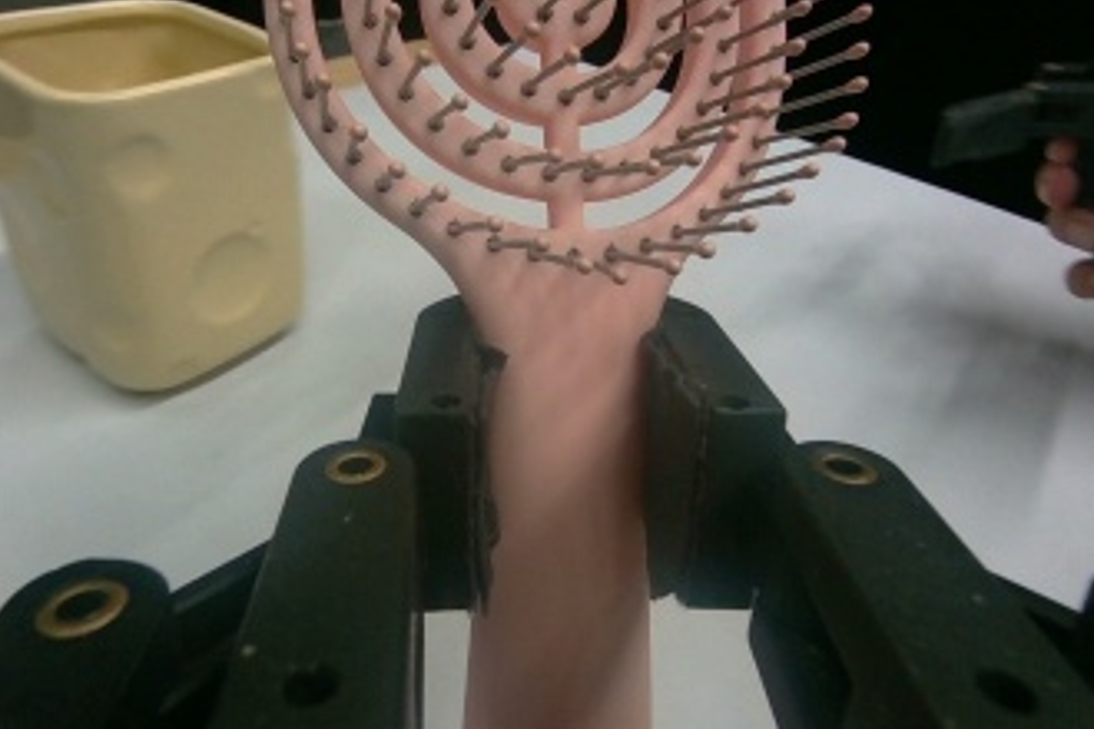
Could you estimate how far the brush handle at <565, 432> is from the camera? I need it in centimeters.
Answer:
It's roughly 9.2 cm from the lens.
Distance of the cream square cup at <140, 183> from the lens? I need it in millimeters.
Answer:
About 202 mm.
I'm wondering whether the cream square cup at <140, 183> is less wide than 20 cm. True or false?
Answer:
True.
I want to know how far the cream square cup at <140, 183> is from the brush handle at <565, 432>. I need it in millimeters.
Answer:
It comes to 164 mm.
